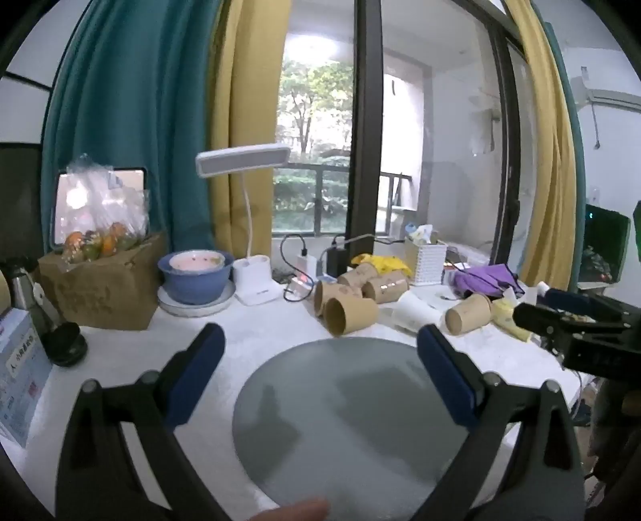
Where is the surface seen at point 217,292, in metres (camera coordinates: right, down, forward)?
(-0.204, 0.065, 0.463)

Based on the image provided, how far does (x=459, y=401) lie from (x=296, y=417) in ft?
0.764

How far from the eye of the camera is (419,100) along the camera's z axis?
2.147 feet

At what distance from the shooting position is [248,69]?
0.376m

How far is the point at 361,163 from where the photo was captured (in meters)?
0.643

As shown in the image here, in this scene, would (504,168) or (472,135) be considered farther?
(504,168)

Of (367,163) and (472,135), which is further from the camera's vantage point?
(472,135)

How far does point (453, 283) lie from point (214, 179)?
0.663 meters

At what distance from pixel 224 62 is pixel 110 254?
42.7cm

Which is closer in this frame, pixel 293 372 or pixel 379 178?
pixel 293 372

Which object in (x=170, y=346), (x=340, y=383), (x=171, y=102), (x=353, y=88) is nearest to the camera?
(x=340, y=383)

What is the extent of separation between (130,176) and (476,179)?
4.003 feet

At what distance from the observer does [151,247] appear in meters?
0.408

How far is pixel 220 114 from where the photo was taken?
0.401 metres

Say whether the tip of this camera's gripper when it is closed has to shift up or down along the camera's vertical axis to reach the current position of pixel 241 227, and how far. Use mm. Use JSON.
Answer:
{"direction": "up", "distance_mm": 108}

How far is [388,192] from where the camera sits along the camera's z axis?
0.737m

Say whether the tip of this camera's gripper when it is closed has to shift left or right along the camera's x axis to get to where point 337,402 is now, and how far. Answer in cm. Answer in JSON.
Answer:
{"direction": "right", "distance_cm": 2.3}

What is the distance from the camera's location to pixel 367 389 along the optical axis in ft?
0.950

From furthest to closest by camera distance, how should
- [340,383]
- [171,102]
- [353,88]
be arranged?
[353,88]
[171,102]
[340,383]

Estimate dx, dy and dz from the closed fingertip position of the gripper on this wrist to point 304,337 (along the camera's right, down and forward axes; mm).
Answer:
(-24, 98, 277)

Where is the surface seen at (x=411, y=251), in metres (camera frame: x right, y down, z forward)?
(0.251, -0.022, 0.635)

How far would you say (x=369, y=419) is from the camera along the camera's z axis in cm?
24.2

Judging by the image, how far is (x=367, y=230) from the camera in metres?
0.709

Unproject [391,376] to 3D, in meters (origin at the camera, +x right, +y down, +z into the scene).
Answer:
(0.104, 0.167, 0.314)

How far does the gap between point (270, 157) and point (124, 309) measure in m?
0.364

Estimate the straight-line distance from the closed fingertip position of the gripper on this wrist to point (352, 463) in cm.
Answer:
18.0

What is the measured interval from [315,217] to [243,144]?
1.112ft
